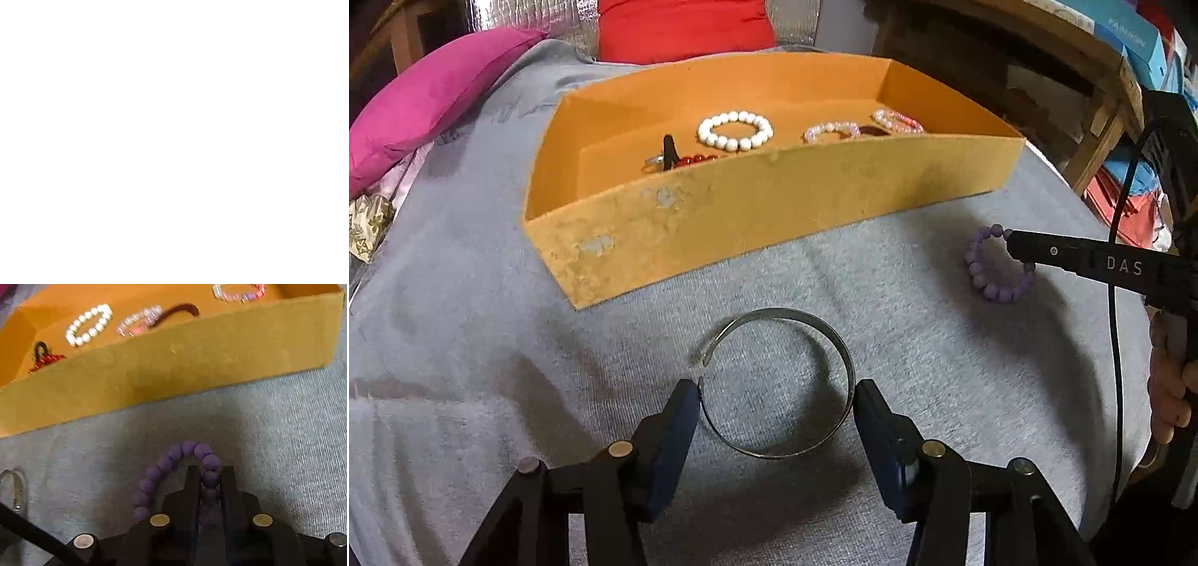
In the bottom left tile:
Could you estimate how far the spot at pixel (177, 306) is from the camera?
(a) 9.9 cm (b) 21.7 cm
b

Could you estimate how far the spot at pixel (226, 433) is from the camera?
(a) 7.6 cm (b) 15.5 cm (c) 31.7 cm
b

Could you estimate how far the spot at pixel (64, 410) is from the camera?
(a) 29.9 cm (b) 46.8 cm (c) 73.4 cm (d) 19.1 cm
d

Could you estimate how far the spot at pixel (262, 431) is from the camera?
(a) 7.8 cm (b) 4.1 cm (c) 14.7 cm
c

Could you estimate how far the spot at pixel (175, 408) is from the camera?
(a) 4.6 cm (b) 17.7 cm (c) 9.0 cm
b

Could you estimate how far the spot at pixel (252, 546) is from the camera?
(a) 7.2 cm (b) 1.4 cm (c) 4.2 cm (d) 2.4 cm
a

